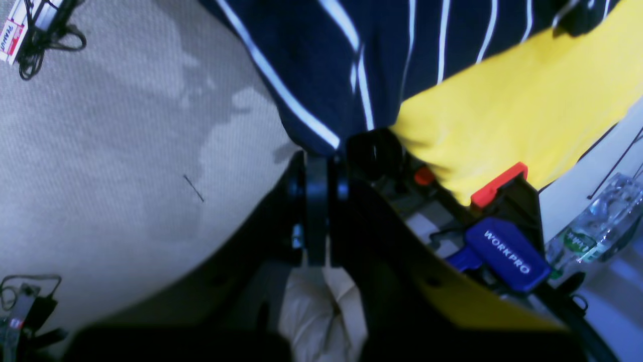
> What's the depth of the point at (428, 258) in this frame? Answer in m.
about 0.07 m
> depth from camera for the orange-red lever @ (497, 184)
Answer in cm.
about 23 cm
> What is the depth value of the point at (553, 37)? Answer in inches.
about 6 in
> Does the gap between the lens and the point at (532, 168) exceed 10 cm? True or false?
true
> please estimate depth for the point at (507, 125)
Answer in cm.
about 20 cm
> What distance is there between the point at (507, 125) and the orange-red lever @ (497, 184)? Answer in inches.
about 2 in
